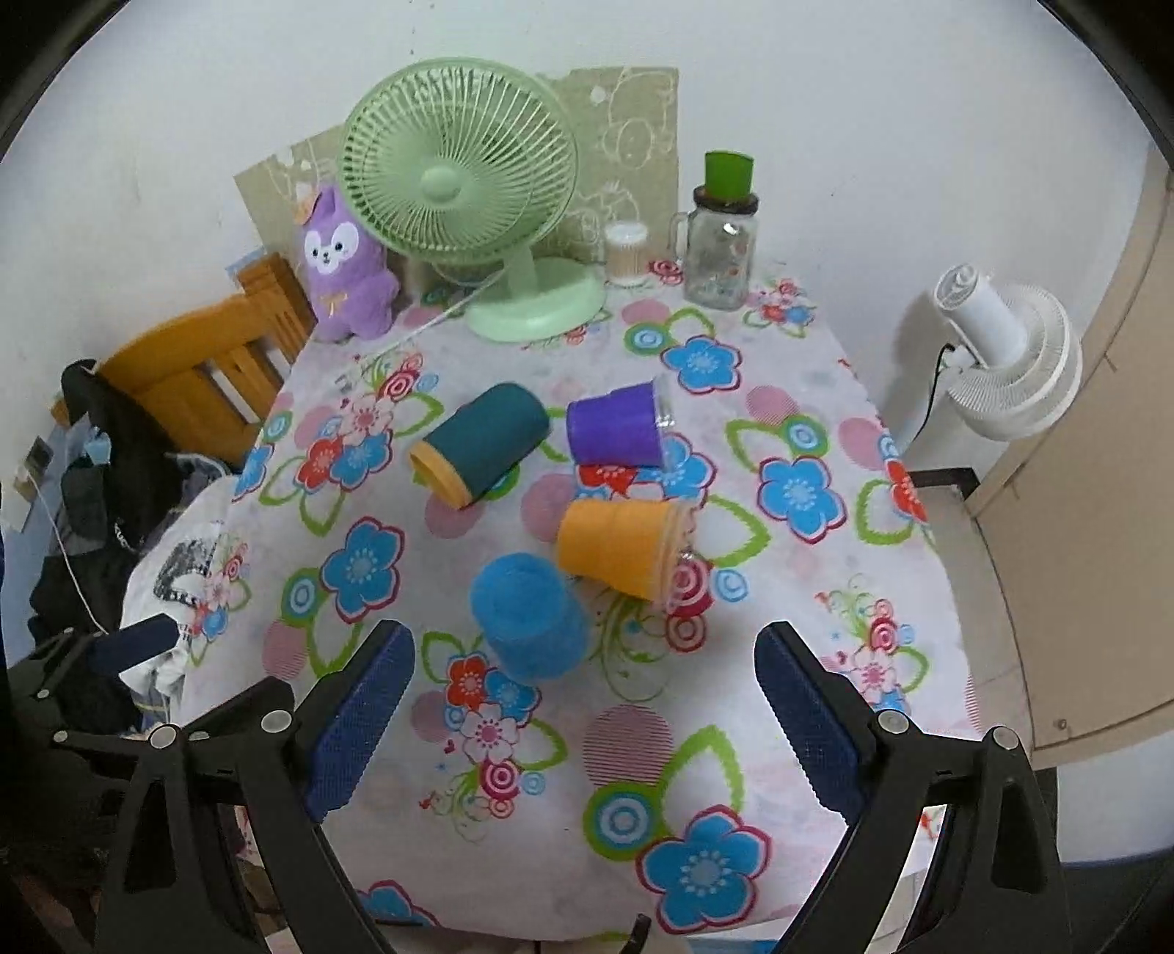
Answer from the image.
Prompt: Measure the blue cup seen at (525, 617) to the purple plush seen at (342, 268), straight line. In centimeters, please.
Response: Around 49.1 centimeters.

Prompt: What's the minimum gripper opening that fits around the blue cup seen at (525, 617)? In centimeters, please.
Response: Around 5.7 centimeters.

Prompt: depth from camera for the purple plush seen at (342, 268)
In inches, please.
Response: Around 17.7 inches.

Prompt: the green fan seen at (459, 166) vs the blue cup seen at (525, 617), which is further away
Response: The green fan.

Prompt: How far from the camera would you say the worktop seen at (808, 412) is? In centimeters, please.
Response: Around 39.4 centimeters.

